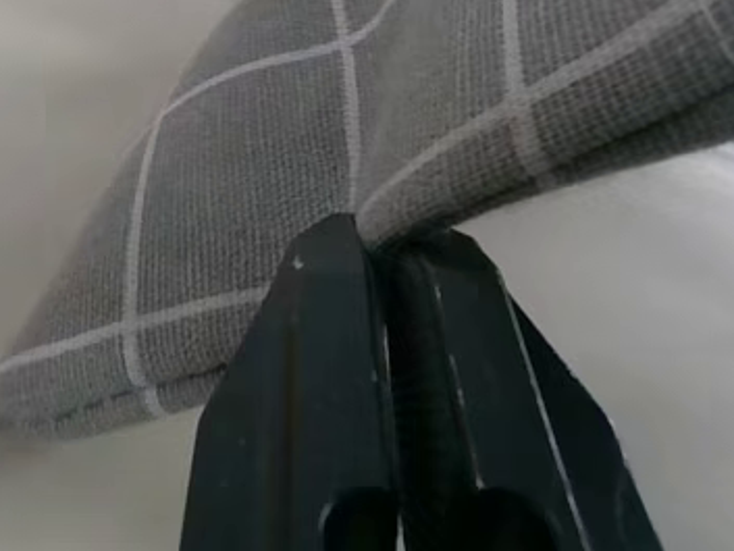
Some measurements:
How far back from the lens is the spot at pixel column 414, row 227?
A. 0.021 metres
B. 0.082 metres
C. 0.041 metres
B
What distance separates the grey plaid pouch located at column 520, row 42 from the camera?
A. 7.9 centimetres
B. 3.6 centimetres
A
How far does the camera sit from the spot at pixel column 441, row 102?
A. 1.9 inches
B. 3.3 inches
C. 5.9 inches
B
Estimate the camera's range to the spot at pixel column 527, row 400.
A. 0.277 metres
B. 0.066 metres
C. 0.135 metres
B
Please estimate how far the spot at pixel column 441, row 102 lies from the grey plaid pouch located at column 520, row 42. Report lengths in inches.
0.4 inches
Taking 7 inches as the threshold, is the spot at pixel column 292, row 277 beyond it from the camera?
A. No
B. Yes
A
